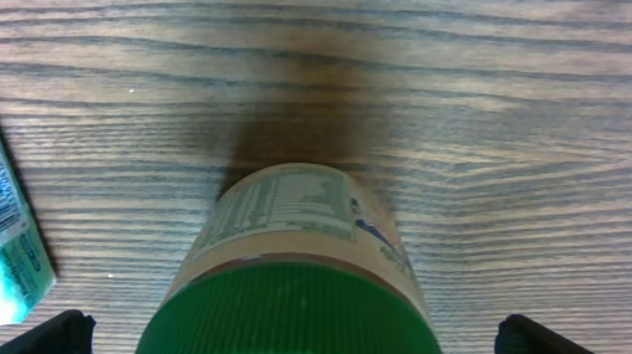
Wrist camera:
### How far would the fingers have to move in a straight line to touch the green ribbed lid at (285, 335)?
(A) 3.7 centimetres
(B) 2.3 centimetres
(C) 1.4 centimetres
(A)

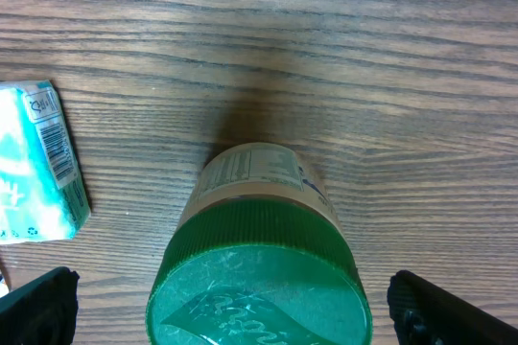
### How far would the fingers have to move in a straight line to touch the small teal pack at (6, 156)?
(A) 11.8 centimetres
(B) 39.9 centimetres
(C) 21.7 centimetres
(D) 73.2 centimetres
(A)

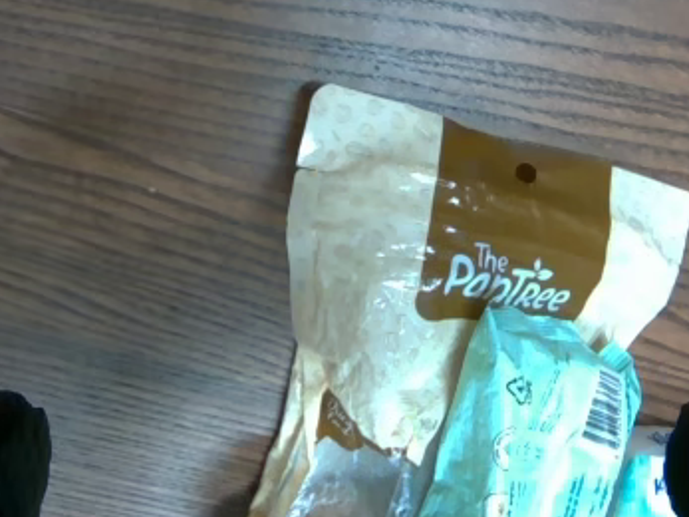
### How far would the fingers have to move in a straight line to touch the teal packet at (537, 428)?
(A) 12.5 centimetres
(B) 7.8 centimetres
(A)

